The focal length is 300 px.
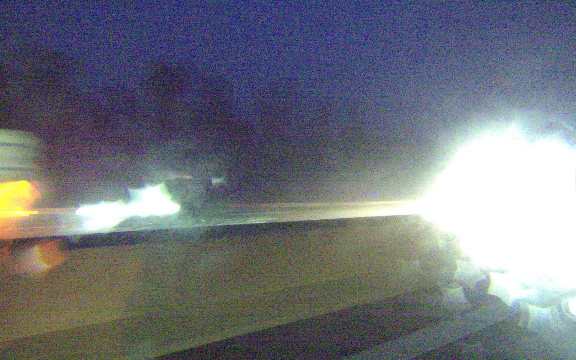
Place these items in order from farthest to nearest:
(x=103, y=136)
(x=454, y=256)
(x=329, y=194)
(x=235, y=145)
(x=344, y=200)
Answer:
(x=329, y=194), (x=235, y=145), (x=103, y=136), (x=344, y=200), (x=454, y=256)

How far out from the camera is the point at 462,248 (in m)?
5.27

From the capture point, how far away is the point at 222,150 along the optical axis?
48.8 meters

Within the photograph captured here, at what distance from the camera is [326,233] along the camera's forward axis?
3789mm

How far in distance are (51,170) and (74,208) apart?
618cm

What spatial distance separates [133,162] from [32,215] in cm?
3265

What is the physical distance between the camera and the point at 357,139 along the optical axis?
68.6 meters

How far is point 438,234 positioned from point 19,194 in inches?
602

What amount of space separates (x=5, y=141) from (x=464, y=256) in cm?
1575

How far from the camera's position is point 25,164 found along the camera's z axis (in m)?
11.8

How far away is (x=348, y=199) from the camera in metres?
28.2

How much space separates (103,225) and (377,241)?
3.92m

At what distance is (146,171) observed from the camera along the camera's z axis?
4199cm

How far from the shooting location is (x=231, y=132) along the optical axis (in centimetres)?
4813

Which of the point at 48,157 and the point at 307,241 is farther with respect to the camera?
the point at 48,157

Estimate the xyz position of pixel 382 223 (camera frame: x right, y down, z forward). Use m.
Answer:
(1.34, 0.58, 4.30)

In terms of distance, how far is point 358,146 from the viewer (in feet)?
224

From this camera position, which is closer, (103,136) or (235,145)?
(103,136)

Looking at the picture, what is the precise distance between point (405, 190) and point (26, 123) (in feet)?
127

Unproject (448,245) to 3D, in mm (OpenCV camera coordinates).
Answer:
(2710, 1036, 5059)

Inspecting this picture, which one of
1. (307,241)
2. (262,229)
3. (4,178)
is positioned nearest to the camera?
(307,241)

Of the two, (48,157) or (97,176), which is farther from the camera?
(97,176)

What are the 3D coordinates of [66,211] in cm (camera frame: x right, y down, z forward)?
(-1304, 163, 1720)
